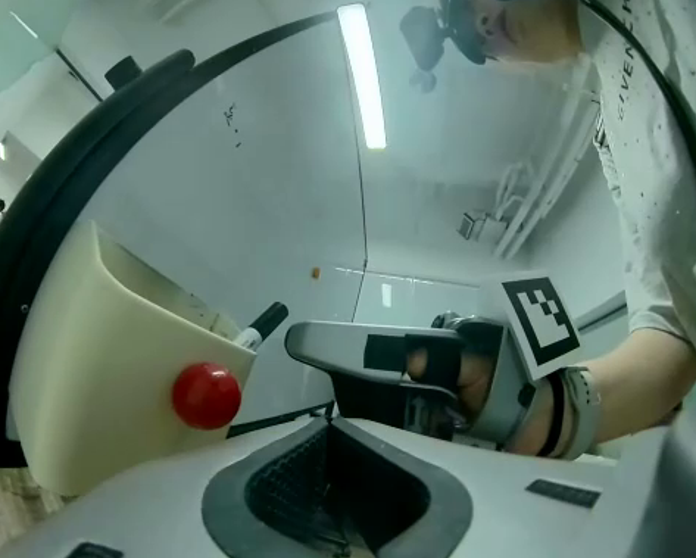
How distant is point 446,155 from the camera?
8.319ft

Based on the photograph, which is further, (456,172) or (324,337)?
(456,172)

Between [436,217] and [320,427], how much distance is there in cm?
342.0

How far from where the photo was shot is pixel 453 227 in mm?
3054

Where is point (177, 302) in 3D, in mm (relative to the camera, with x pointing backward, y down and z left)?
(-124, 13, 114)

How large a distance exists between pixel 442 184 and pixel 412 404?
10.958 ft

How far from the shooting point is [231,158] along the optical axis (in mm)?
224

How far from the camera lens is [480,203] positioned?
112.93 inches

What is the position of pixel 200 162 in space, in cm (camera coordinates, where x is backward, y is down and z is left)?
(-18.4, -12.0, 14.1)

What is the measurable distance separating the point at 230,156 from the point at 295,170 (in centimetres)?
16.7

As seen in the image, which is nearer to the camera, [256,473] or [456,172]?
[256,473]

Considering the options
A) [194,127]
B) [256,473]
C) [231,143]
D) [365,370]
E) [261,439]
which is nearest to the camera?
[256,473]

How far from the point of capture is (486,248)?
2.85 meters

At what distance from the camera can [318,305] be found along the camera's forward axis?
641 mm

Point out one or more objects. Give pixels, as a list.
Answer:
- cream tray (78, 364)

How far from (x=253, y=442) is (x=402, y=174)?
3.35 m

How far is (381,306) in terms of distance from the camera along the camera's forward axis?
8.951 ft

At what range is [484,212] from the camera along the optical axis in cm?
279.0
